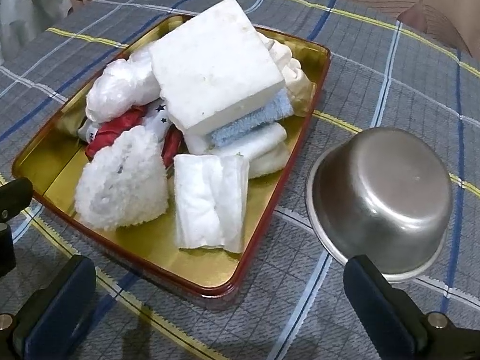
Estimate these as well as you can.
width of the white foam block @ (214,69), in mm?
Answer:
Something like 69 millimeters.
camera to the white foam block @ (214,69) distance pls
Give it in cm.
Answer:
It's about 16.9 centimeters away.
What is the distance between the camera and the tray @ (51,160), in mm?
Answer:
Its depth is about 214 millimeters.
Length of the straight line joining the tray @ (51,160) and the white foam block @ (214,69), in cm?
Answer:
They're about 15.0 centimeters apart.
